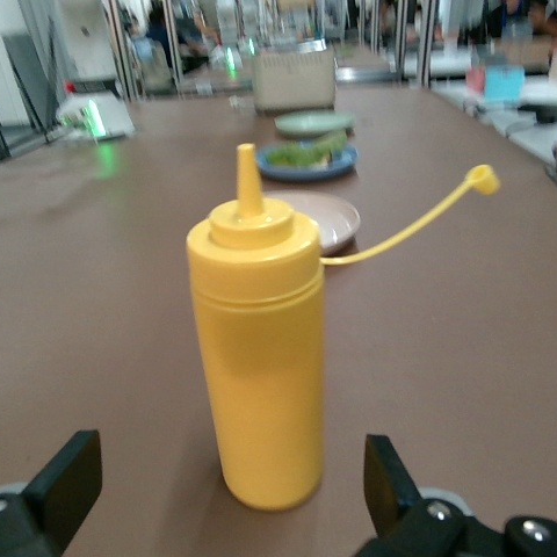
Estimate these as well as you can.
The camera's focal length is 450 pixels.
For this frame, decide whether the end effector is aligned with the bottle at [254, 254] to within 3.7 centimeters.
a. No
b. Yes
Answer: a
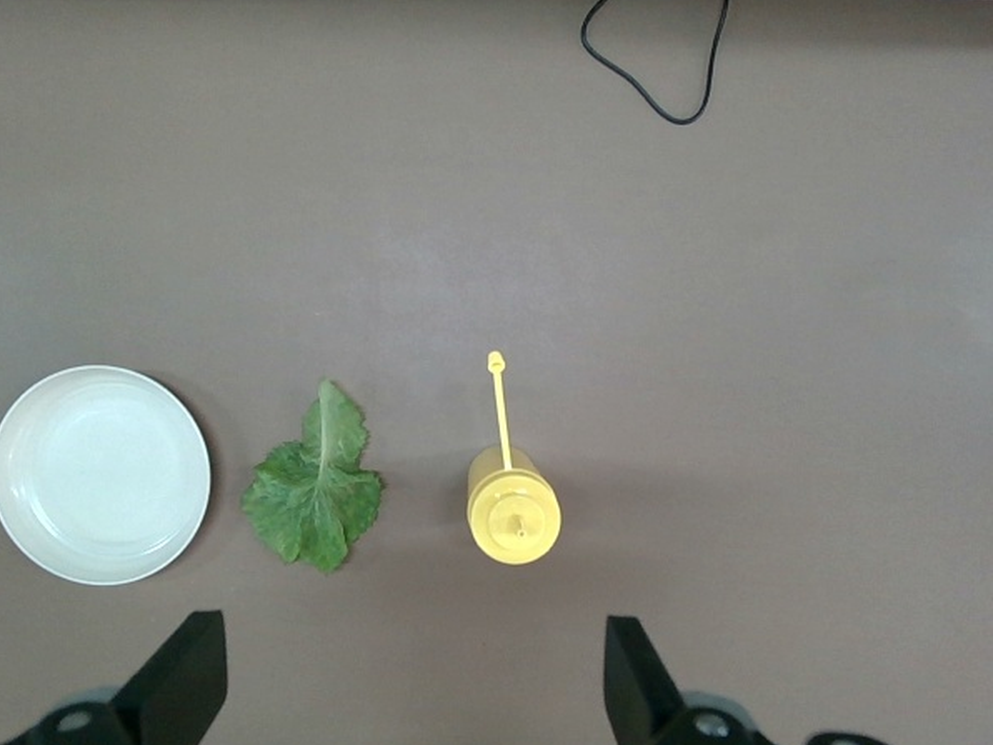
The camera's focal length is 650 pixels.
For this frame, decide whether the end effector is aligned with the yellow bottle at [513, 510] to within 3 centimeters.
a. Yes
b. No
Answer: b
